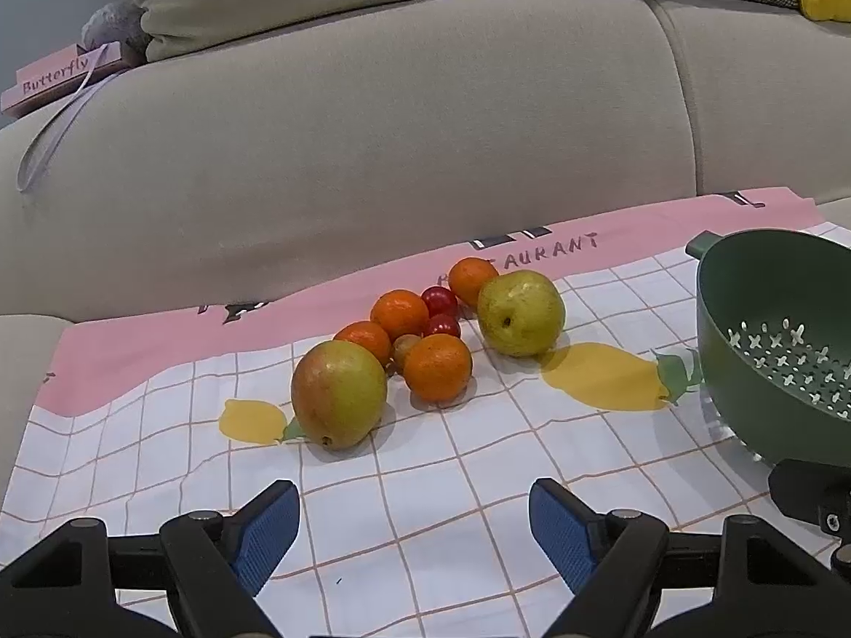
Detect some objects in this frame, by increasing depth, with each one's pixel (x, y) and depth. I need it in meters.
- green apple: [521, 313], 0.360 m
- red grape: [440, 323], 0.399 m
- red grape: [438, 300], 0.436 m
- gray plush toy: [120, 21], 0.496 m
- pink book: [52, 84], 0.500 m

